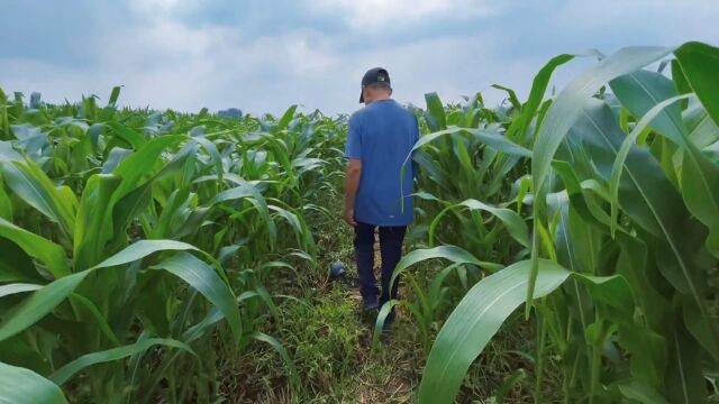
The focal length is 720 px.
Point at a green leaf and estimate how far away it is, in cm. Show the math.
Pixel: (112, 356)
Edges: (49, 376), (184, 343)
Apparent size = √((184 - 49)² + (376 - 343)²) = 139 px
Physical size ≈ 52.3 cm
Depth = focal length · physical size / apparent size = 720 · 52.3 / 139 = 270.9 cm
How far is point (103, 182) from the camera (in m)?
2.800
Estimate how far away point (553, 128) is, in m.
2.128
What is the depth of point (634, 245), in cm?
248.3
